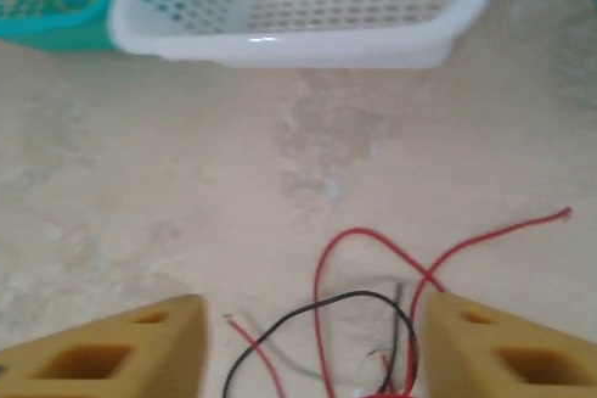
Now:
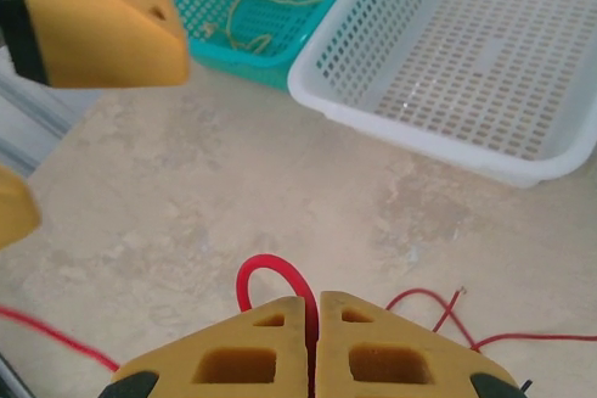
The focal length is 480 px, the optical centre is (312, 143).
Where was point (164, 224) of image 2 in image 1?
[50, 250]
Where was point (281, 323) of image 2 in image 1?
on the gripper
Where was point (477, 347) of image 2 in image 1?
[430, 274]
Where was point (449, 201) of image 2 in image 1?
[355, 112]
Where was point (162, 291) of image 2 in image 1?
hidden
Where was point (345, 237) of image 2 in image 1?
[251, 195]
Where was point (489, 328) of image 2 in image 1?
[437, 245]
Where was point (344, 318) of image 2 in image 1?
on the gripper
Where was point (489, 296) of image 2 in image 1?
[429, 208]
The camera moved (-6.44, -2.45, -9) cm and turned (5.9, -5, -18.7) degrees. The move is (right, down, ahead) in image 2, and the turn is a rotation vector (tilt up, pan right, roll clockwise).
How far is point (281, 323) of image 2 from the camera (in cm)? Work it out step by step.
Same point in image 1: it moves with the camera, so can't triangulate
Estimated depth ≈ 8.1 cm
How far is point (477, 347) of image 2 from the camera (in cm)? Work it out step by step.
Same point in image 1: (430, 274)
Lens distortion: small
Corrected for the turn = (430, 274) rotated by (-5.9, 5, 18.7) degrees = (420, 372)
Shift in x = 420 − 477 = -57 px
Pixels from centre = 420 − 312 = 108 px
Depth = (focal length × move right − pixels from centre × move ahead) ÷ shift = (480 × (-6.44) − 108 × (-9)) ÷ (-57) = (-3091.2 − (-972)) ÷ (-57) = -2119.2 ÷ (-57) = 37.2 cm
